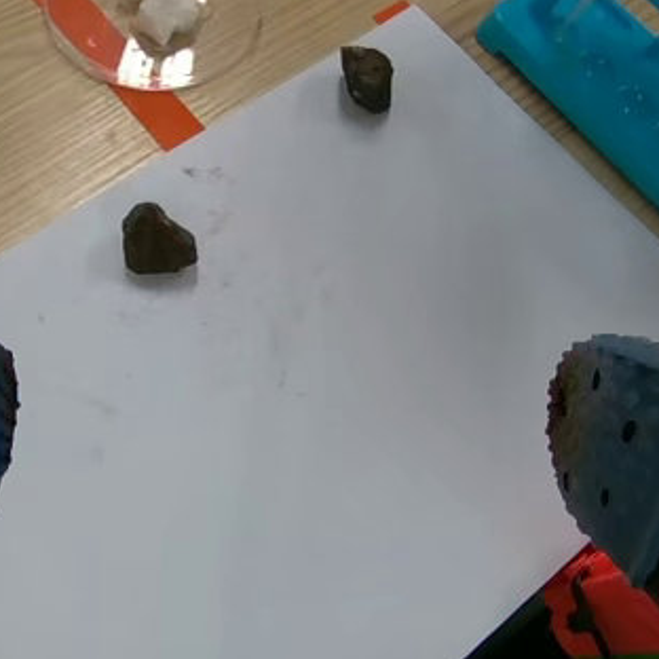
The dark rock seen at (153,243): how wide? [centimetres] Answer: Roughly 2.5 centimetres.
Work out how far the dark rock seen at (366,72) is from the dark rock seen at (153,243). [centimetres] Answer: Roughly 11.4 centimetres.
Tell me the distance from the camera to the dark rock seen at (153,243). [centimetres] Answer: Roughly 29.8 centimetres.
